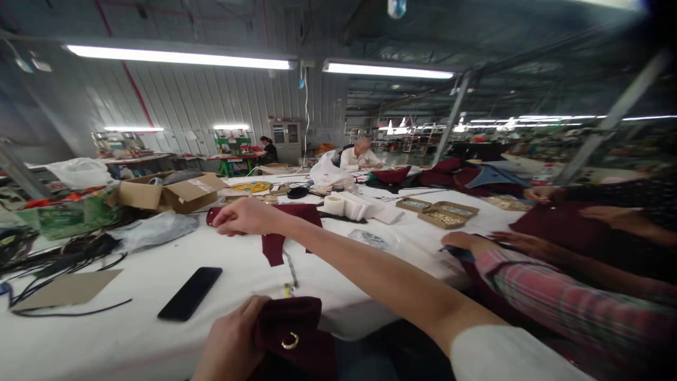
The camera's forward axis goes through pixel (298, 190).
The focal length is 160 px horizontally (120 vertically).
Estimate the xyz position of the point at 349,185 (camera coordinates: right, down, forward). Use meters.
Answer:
(0.342, -0.042, 1.101)

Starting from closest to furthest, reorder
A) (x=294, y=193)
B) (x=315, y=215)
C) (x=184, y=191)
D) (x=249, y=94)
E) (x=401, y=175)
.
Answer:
(x=315, y=215) < (x=184, y=191) < (x=294, y=193) < (x=401, y=175) < (x=249, y=94)

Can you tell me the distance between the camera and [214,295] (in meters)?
0.442

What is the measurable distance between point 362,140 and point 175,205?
6.307ft

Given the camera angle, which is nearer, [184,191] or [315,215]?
[315,215]

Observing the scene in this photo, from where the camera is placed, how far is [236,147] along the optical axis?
4038mm

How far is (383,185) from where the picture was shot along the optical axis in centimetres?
133.1

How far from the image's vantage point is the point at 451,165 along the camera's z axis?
1.321 metres

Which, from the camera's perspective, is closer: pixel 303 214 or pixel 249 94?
pixel 303 214

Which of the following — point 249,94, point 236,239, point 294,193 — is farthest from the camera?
point 249,94

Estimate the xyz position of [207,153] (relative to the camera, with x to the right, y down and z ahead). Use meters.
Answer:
(-2.785, -1.488, 5.013)

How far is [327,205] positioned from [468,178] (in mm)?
1072

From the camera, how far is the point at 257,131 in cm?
434.9

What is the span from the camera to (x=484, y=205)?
93.2cm

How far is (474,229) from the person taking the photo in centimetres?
74.7

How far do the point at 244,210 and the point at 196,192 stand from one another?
73.1cm

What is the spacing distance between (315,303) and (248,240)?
423mm

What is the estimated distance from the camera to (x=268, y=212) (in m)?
0.273

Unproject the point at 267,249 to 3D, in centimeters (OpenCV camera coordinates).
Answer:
(-12.0, 29.8, 61.9)

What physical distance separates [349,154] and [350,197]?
1.441m

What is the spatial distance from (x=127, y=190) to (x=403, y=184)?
183.0cm

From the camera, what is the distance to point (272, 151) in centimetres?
412.2
